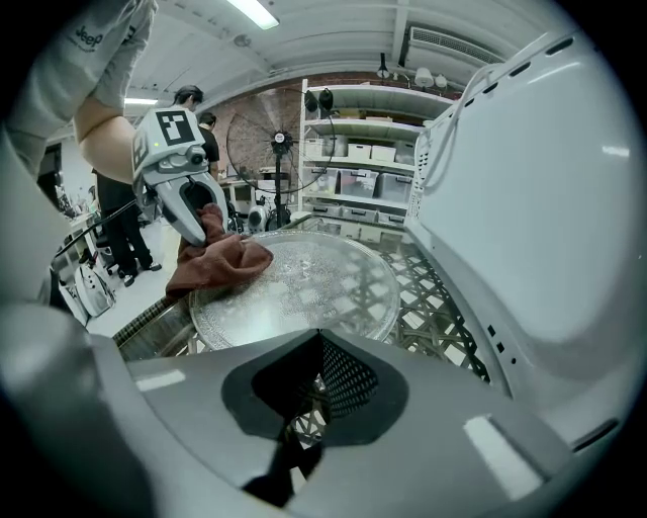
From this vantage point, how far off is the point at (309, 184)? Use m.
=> It's 1.647 m away.
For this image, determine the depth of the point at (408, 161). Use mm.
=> Looks like 1345 mm.
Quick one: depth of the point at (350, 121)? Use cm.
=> Depth: 128.9 cm.
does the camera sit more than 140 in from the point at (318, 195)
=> no
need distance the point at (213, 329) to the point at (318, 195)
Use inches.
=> I'd say 71.0 in.
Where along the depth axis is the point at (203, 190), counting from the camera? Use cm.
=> 18.6 cm or so.
